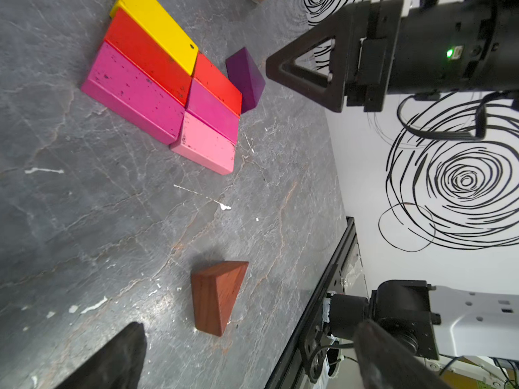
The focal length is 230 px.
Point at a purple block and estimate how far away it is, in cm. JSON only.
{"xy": [245, 76], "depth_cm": 23.3}
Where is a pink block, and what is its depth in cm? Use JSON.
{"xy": [118, 84], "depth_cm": 13.7}
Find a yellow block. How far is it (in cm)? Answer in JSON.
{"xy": [149, 14], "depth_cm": 16.0}
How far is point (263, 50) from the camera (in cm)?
31.9
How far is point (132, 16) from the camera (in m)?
0.150
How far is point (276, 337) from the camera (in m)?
0.270
